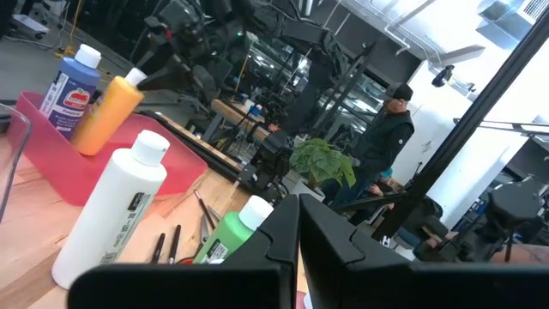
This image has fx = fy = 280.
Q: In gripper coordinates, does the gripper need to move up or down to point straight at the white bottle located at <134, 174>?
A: Down.
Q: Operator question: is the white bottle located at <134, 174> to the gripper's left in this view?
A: Yep.
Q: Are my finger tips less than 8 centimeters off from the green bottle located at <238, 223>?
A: Nope.
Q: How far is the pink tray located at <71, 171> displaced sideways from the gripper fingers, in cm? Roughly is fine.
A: 26 centimeters to the left.
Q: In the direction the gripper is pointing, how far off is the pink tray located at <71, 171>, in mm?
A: Roughly 212 millimeters.
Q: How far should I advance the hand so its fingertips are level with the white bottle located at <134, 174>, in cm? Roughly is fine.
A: Roughly 12 centimeters.
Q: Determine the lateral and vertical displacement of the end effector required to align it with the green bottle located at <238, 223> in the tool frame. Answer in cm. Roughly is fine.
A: 5 centimeters to the left, 9 centimeters down.
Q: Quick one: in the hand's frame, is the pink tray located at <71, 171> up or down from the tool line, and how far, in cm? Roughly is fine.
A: 8 centimeters down.
